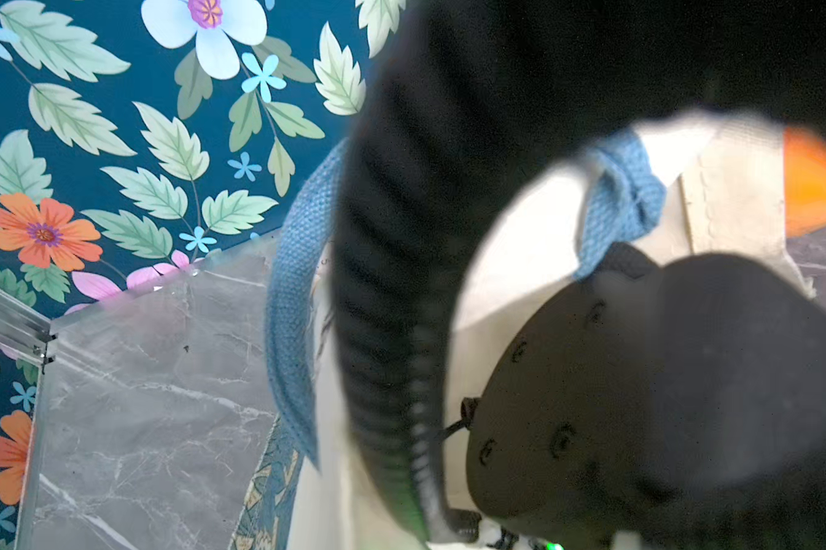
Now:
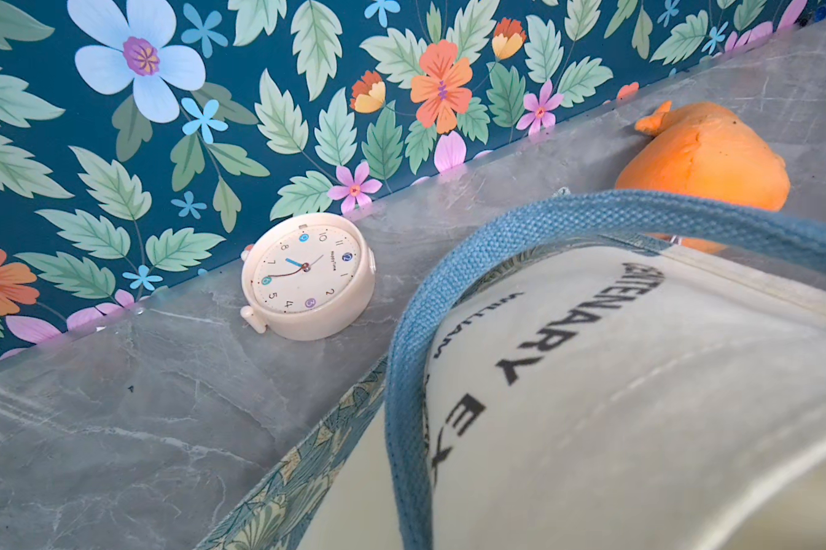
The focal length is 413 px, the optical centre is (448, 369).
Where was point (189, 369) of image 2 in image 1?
[241, 331]
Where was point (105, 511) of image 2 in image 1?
[162, 465]
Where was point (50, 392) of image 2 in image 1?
[111, 347]
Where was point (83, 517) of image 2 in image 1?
[142, 469]
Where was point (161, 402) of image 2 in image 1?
[215, 363]
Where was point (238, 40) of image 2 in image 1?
out of view
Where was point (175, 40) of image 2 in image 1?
out of view
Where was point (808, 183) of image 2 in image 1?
out of view
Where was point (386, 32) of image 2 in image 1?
out of view
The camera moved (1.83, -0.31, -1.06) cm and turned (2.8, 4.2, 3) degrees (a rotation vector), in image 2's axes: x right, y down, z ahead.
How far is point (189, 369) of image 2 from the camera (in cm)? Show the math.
In image 1: (241, 331)
Lens distortion: small
Without the rotation = (241, 331) rotated by (-2.8, -4.2, -3) degrees = (201, 362)
Parallax in x = 201 - 189 = 12 px
Pixels from centre = 201 - 448 = -247 px
Depth = (focal length × move right - pixels from centre × move ahead) / parallax = (413 × 1.83 - (-247) × (-1.06)) / 12 = (755.79 - 261.82) / 12 = 493.97 / 12 = 41.2 cm
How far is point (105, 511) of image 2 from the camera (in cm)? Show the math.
In image 1: (162, 465)
Lens distortion: small, but non-square pixels can throw off triangulation
Depth ≈ 35.2 cm
